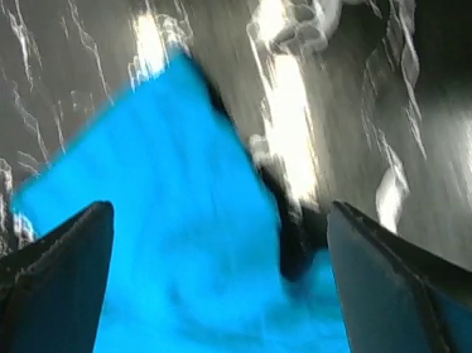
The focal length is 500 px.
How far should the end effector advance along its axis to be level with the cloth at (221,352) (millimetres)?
10 mm.
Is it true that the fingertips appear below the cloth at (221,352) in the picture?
No.
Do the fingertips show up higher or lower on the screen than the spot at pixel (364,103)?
Lower.
